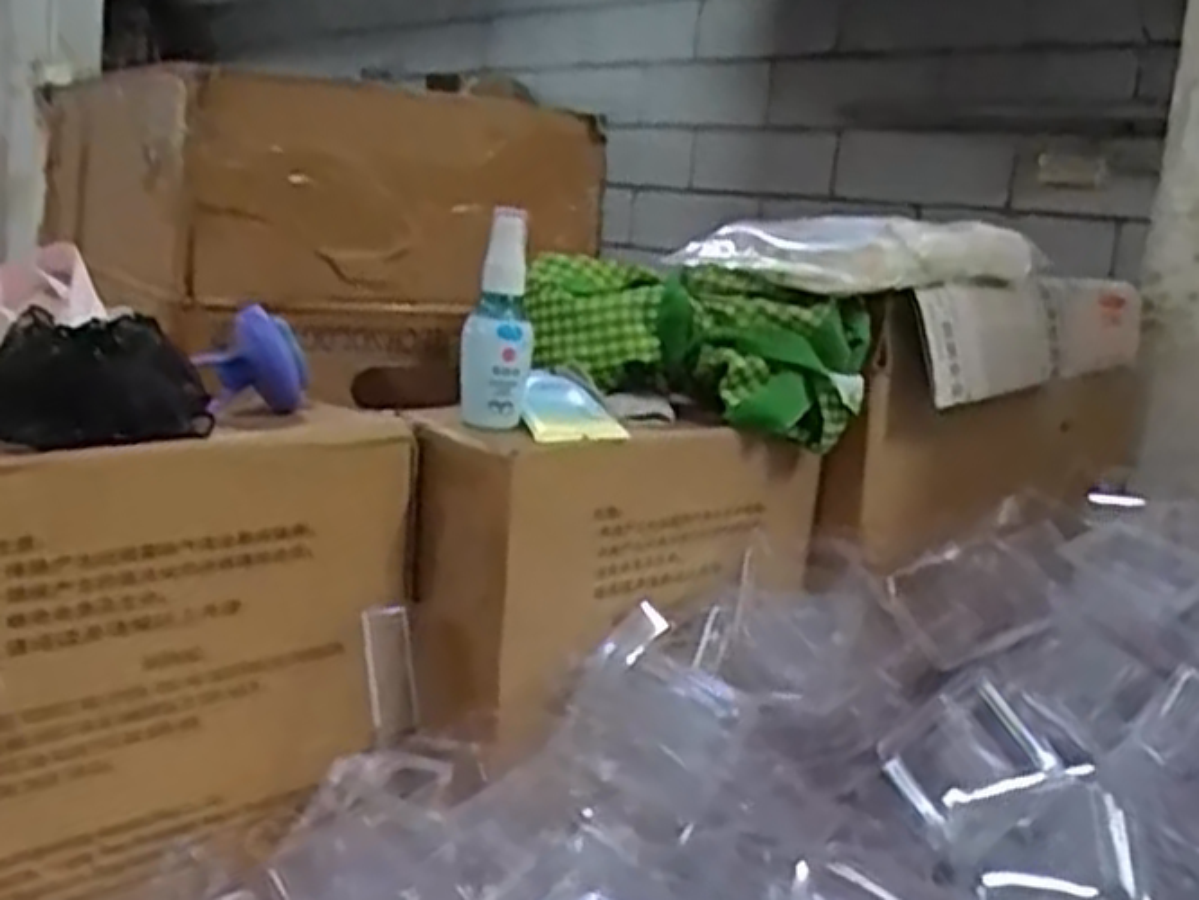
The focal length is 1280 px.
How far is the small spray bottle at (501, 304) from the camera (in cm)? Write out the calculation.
Edge pixels: (503, 205), (493, 430)
Physical span ≈ 12.4 cm
Span in the image = √((503 - 493)² + (430 - 205)²) = 225 px
Depth = focal length × physical span / span in the image = 1280 × 12.4 / 225 = 70.5 cm
